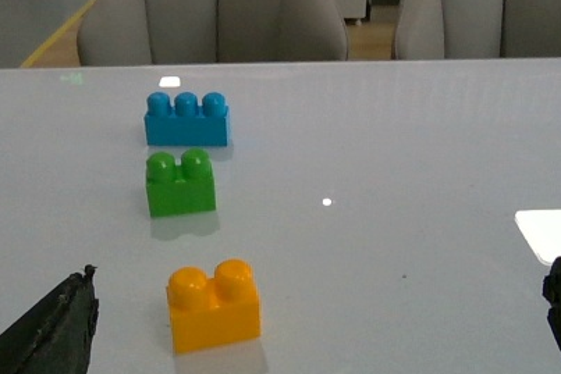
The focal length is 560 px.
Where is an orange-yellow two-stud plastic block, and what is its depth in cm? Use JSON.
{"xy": [215, 312], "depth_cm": 38.3}
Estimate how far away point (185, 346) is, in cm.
39.3
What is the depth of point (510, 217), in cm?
52.8
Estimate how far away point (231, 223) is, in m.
0.53
